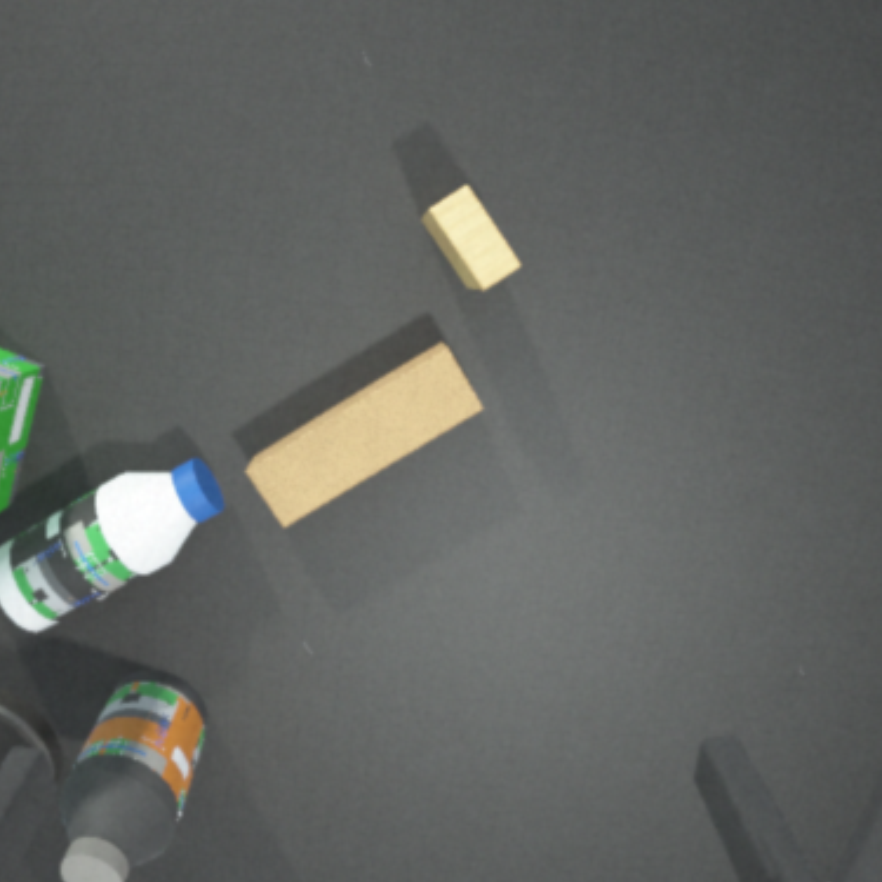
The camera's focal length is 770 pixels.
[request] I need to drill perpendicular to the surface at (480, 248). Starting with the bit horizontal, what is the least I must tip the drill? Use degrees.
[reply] about 90 degrees
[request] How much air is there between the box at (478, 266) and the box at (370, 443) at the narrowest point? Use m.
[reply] about 0.031 metres
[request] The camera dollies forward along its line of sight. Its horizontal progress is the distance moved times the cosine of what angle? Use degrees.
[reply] about 77 degrees
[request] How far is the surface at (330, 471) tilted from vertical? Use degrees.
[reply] about 90 degrees
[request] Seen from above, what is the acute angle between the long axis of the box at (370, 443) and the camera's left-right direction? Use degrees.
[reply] about 30 degrees
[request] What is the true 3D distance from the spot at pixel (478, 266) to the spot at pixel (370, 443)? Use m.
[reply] about 0.101 metres
